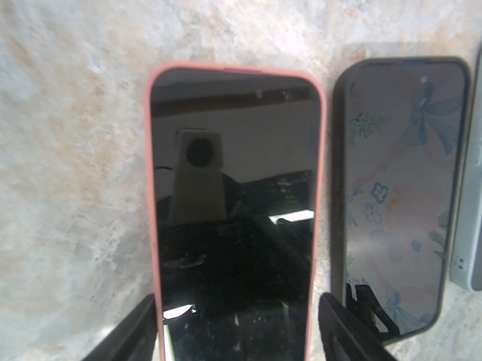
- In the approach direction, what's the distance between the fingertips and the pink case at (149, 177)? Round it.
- 1 centimetre.
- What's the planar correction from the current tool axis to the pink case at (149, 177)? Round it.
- The gripper should go 3 centimetres to the left and 6 centimetres up.
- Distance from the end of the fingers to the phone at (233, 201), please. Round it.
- 5 centimetres.
